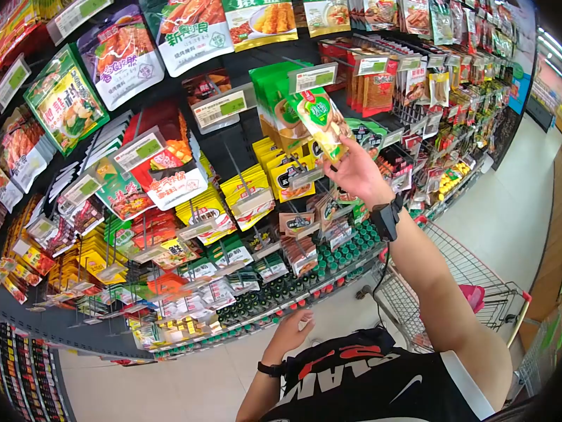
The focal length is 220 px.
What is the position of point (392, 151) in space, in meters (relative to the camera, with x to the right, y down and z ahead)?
(0.512, -0.262, 0.861)

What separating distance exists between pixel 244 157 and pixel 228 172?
0.288ft

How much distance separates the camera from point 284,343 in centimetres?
45.1

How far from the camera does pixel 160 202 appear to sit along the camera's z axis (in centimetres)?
41.9

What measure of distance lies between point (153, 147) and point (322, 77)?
1.025ft

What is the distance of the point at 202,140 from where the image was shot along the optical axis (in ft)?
2.08

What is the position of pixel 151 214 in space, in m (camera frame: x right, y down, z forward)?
(-0.371, 0.014, 0.542)

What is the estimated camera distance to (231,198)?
539 millimetres

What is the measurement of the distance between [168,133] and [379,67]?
44.9cm

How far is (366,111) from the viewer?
55.2 centimetres

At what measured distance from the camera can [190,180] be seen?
42.3 cm

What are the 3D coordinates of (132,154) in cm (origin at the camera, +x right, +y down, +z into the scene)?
(-23.6, -8.8, 27.7)

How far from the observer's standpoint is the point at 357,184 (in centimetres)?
39.1

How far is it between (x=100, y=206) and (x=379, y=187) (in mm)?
698

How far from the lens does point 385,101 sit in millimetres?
525

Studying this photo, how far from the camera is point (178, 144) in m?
0.36
